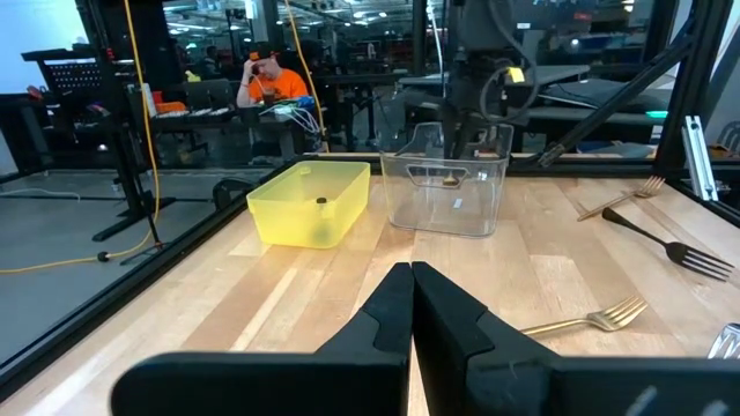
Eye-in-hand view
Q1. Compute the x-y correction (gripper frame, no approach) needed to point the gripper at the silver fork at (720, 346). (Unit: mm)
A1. 251mm right, 135mm down

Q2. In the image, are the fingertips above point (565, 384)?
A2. yes

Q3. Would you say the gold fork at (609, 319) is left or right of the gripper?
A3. right

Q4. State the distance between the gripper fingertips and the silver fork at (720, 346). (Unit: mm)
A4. 314mm

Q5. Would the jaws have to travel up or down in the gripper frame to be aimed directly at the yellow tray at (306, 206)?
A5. down

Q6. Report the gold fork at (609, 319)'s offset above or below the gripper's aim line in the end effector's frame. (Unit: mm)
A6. 150mm down

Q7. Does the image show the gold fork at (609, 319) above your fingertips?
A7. no

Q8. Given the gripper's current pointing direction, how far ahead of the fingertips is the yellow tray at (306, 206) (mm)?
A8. 345mm

